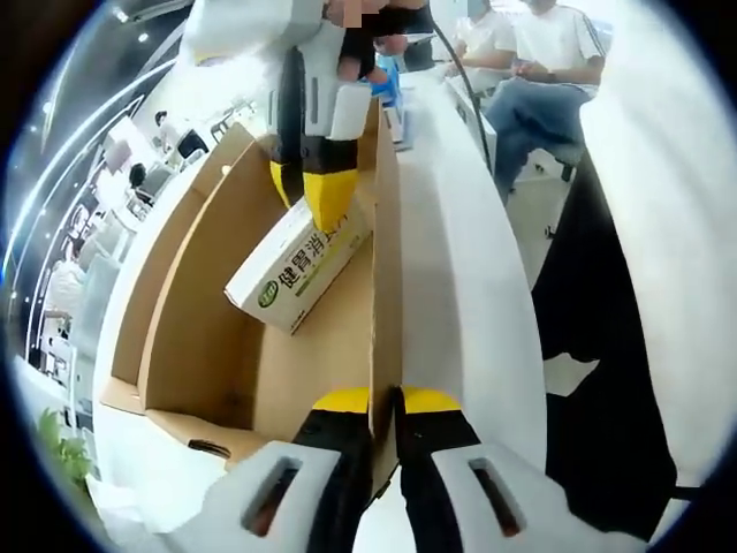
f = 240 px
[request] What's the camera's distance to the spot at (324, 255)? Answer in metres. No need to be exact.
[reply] Looks like 0.18 metres.
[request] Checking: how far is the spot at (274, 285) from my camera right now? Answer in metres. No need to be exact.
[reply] 0.15 metres, roughly.
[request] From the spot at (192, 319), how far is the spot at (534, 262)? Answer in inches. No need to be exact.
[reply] Somewhere around 48 inches.
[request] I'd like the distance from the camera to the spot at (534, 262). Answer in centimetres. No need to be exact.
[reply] Somewhere near 98 centimetres.
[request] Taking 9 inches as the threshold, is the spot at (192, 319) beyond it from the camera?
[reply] No
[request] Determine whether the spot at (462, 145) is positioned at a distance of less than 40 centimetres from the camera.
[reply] Yes
